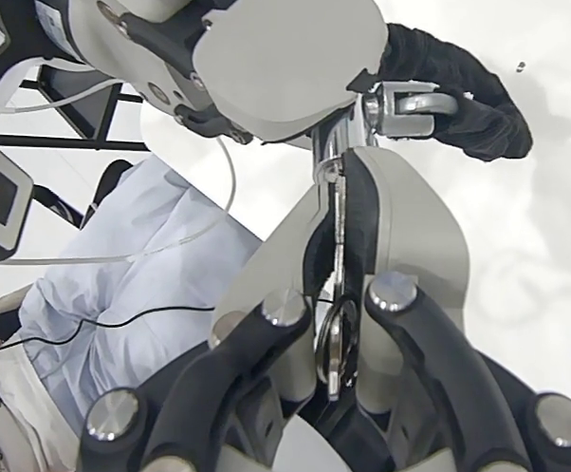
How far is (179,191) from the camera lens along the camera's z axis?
0.788 metres

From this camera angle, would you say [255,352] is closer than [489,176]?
Yes

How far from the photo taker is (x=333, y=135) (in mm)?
128

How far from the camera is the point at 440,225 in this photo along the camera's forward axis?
0.097 meters

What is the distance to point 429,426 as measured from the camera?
0.074m

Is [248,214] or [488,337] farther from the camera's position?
[248,214]

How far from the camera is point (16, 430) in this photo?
0.792m

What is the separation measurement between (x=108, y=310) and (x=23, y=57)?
693mm

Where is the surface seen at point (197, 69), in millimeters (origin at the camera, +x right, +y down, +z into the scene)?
(-26, -47, 129)

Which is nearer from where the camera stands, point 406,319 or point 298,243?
point 406,319

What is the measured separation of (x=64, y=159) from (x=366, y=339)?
229.9 centimetres

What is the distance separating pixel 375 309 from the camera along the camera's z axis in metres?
0.085

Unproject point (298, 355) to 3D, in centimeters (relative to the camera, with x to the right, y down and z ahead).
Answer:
(0.2, 2.1, 8.4)

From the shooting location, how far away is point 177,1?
0.142m

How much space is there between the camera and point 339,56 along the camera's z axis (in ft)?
0.409

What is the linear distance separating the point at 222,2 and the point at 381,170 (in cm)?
7.7

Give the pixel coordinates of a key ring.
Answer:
[331,340]
